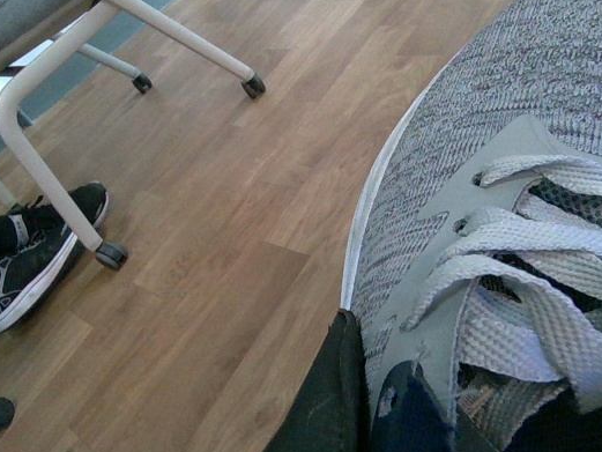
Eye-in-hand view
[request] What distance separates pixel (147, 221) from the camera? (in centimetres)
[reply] 105.0 cm or so.
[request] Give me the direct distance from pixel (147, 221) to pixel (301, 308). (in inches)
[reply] Estimated: 19.8 in.
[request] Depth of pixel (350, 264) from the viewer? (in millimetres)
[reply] Maybe 129 mm.
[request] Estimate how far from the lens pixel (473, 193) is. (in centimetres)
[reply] Around 9.7 cm.
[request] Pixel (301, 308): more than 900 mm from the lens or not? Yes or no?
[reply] No
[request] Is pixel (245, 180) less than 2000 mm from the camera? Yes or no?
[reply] Yes
